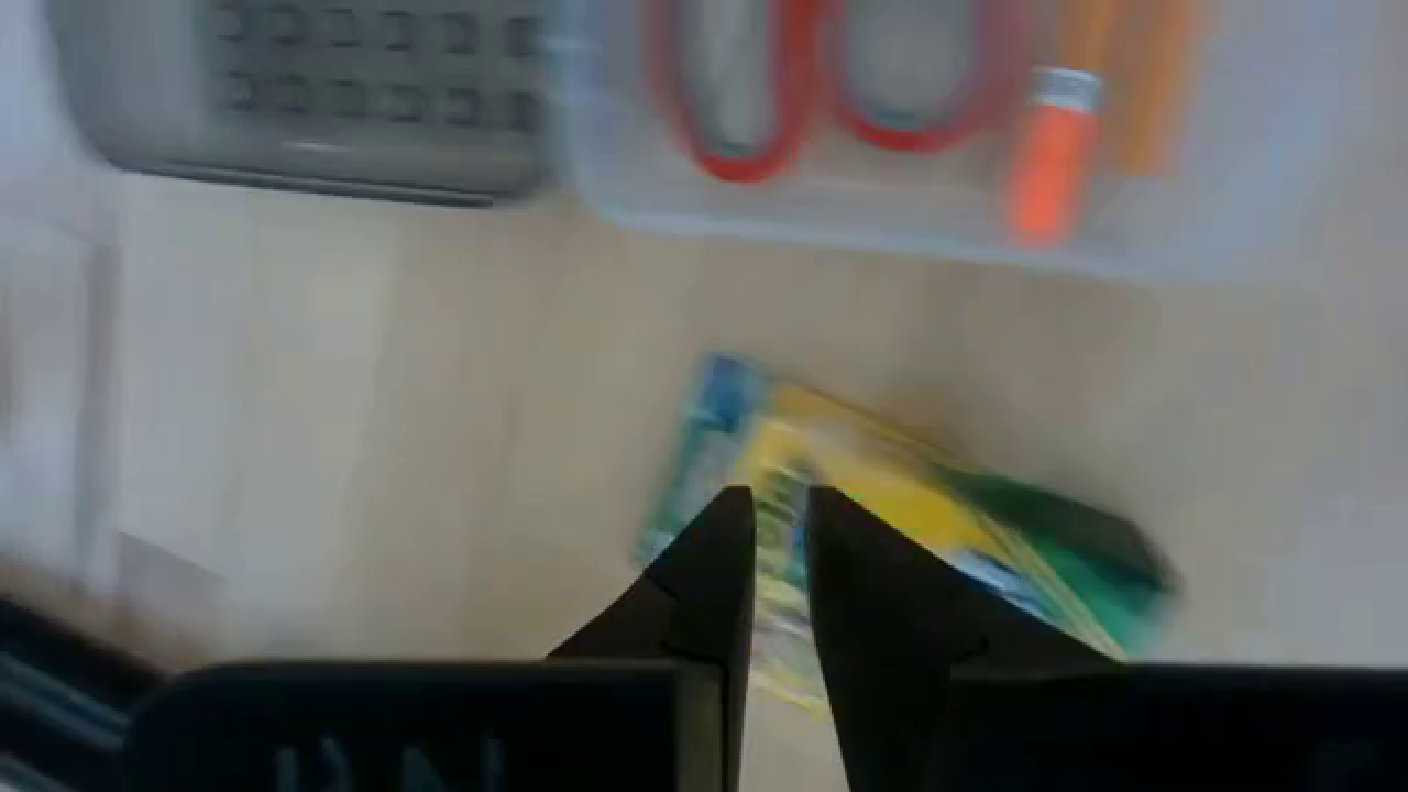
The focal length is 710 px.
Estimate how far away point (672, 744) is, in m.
0.04
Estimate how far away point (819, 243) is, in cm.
17.1
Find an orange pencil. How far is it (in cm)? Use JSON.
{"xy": [1059, 135], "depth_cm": 15.4}
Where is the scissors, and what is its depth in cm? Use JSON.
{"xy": [991, 91], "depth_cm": 15.5}
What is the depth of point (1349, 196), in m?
0.14
